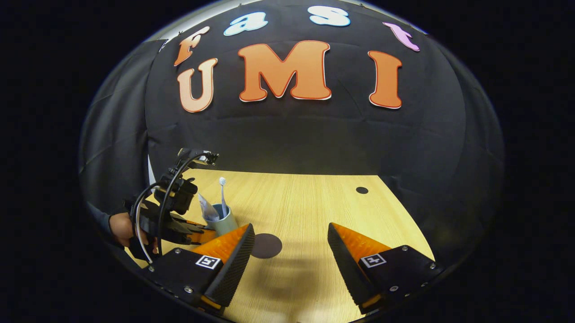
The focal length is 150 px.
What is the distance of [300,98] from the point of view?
1.487 ft

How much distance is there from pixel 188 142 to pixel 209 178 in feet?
0.827

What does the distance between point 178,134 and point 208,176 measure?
319 millimetres

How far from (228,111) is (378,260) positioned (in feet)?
2.121

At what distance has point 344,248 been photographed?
0.092 metres

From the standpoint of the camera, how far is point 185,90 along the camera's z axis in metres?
0.464

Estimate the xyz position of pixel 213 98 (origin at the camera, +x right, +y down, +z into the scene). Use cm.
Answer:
(-30.2, -36.7, 48.8)

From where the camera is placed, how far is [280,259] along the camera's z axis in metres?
0.267

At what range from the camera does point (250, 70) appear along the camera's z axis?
0.402 metres

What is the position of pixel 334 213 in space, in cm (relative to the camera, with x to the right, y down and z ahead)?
(14.2, 12.4, 40.2)

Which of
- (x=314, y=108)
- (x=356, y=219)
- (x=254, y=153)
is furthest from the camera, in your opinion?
(x=254, y=153)

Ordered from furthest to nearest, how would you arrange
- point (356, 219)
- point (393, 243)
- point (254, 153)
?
point (254, 153) > point (356, 219) > point (393, 243)

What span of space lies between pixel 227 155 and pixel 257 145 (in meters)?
0.172

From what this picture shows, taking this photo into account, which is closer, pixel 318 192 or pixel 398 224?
pixel 398 224

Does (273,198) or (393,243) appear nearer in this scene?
(393,243)

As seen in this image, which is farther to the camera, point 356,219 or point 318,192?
point 318,192

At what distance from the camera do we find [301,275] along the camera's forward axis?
22.4 centimetres

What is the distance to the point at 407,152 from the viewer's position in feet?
1.573

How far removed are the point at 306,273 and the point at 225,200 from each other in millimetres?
382

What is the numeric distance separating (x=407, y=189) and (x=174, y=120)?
4.140 ft

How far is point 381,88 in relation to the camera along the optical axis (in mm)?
361

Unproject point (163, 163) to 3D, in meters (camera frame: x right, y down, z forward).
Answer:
(-0.859, -0.093, 0.774)

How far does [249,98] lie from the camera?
47.7 cm
